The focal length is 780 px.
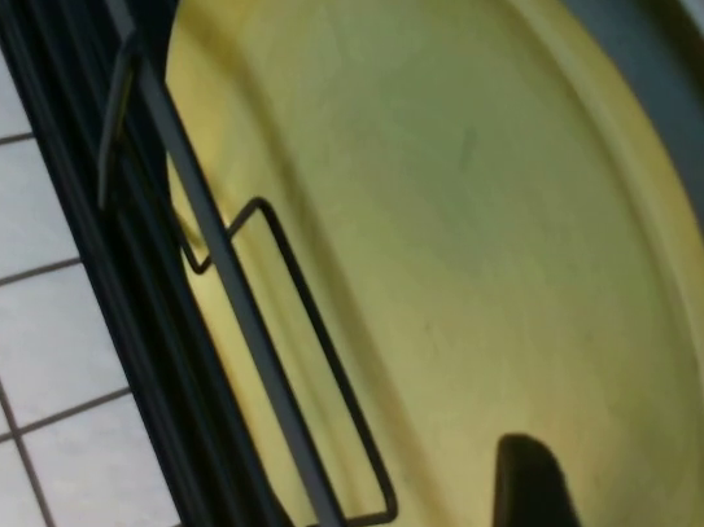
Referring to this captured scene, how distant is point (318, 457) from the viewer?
17.8 cm

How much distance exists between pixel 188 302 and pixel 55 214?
0.067 m

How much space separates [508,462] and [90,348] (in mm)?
222

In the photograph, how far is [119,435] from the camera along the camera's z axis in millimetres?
282

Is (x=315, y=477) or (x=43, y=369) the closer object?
(x=315, y=477)

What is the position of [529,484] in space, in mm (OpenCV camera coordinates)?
(22, 27, 95)

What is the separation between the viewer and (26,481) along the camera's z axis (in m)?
0.266

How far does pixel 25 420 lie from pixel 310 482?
141 millimetres

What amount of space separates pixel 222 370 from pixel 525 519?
210 mm

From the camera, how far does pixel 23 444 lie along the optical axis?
0.884 ft

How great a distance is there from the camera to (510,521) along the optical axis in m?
0.087

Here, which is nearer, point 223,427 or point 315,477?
point 315,477

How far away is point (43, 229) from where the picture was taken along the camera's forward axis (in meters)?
0.303

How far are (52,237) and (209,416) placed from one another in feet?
0.307

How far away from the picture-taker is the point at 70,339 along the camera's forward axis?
0.288 m

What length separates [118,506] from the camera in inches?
10.76

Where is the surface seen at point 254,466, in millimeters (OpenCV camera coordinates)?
(-34, 72, 277)

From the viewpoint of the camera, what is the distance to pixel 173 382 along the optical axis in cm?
28.3

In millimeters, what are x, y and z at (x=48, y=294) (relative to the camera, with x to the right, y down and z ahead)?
(-113, 12, 292)

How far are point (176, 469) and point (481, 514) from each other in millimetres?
119

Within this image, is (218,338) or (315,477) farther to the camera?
(218,338)
